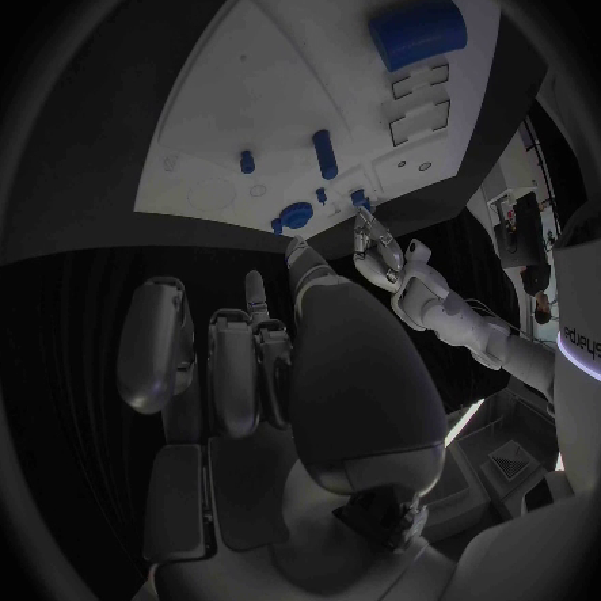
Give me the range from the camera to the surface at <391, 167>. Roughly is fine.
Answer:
225 mm
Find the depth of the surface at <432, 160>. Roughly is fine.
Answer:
209 mm
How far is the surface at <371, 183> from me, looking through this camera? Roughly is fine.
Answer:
264 mm
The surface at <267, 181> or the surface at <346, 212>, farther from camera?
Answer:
the surface at <346, 212>
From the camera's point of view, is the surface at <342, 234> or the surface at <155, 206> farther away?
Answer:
the surface at <342, 234>
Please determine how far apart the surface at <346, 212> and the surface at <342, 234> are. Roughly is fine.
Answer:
156 mm
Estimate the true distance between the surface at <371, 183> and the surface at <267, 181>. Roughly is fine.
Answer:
167 mm
